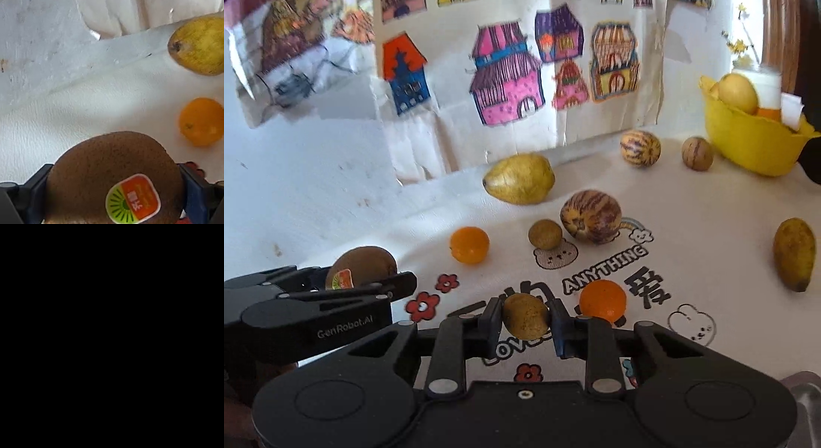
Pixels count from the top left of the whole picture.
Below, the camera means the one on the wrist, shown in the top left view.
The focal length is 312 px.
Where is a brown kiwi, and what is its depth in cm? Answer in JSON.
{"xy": [113, 189], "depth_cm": 10.8}
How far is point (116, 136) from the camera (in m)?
0.129
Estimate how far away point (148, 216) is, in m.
0.106
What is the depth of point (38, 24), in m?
0.205
